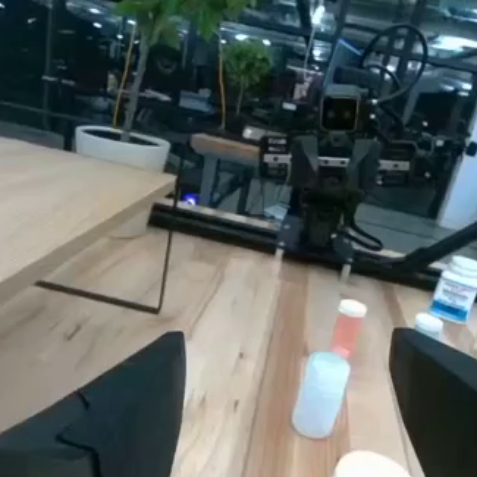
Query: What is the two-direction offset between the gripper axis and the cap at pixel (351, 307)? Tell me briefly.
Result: Move 3.7 inches to the right and 5.4 inches down.
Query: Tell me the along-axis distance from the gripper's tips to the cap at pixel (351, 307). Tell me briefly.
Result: Roughly 13.0 inches.
